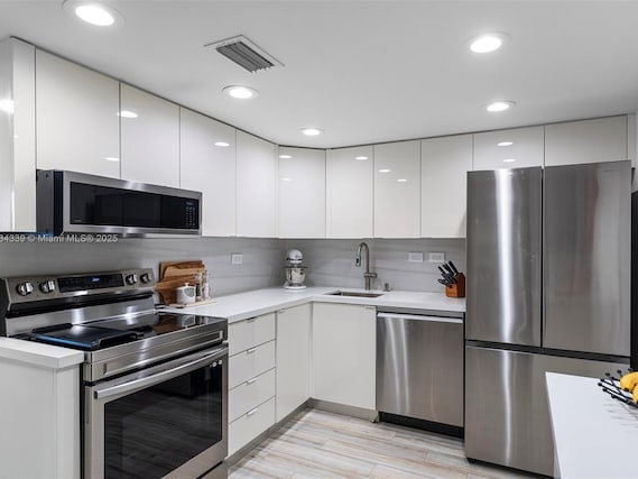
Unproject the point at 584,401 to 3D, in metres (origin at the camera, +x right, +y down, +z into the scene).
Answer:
(0.93, 0.56, 1.31)

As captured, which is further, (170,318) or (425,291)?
(425,291)

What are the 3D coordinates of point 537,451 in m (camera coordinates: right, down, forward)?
(1.31, 1.27, 2.26)

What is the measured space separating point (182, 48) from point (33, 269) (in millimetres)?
1327

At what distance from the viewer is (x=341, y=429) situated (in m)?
2.90

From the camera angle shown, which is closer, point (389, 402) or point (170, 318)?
point (170, 318)

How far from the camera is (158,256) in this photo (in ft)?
8.67

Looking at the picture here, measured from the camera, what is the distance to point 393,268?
3.59 m

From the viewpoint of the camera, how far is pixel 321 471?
7.73ft

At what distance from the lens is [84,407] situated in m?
1.60

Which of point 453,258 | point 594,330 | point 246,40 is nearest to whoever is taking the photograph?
point 246,40

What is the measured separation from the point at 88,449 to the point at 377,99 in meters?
2.26

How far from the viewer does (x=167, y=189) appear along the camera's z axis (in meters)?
2.21

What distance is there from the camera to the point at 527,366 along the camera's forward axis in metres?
2.30

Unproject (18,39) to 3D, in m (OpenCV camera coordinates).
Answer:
(-1.27, -0.84, 1.67)

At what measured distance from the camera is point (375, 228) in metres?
3.35

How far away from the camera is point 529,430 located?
2.29 m

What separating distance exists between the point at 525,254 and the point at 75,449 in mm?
2473

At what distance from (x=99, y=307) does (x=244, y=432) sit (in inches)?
45.5

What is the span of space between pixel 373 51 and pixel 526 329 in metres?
1.82

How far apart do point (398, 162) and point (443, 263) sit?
3.19 feet

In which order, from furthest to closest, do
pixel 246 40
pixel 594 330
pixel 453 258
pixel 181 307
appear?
pixel 453 258
pixel 181 307
pixel 594 330
pixel 246 40

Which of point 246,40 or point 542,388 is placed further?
point 542,388
